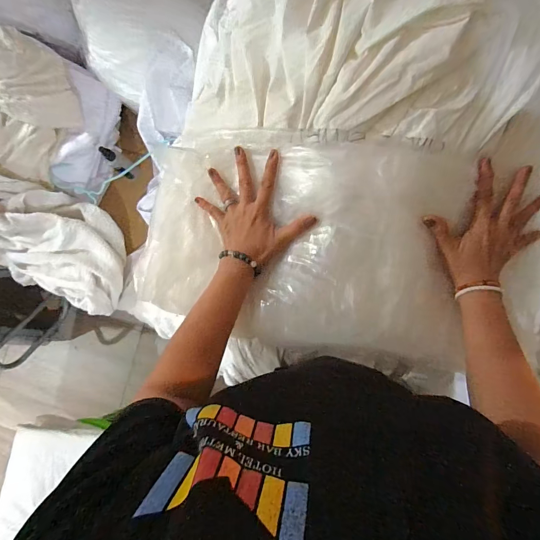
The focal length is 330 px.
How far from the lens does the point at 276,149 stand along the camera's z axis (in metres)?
0.489

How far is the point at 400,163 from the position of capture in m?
0.428

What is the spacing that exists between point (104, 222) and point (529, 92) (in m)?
0.809

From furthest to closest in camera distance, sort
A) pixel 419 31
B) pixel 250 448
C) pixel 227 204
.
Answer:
pixel 227 204 > pixel 419 31 > pixel 250 448

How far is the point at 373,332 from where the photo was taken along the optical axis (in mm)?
458

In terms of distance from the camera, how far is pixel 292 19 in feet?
1.445

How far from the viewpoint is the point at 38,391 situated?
58.53 inches

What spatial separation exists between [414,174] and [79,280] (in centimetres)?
74.2

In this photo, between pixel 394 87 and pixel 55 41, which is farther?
pixel 55 41

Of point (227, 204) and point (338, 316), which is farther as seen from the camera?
point (227, 204)

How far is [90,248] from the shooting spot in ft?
2.531

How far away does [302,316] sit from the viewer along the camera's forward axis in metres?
0.473

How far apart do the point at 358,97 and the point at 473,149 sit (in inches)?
6.52

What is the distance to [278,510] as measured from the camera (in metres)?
0.171

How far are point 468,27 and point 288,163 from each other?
0.246 metres

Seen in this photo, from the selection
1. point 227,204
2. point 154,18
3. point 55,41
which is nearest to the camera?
point 227,204

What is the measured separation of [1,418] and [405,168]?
6.291 feet

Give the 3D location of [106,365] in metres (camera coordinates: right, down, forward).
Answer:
(-0.779, 0.462, 1.526)

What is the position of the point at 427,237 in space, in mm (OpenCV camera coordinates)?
(217, -43, 450)

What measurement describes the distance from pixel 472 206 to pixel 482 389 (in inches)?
9.60

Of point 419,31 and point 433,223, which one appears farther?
point 433,223

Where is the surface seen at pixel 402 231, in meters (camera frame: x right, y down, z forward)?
(0.181, -0.050, 0.445)

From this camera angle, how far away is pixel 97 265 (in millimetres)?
755
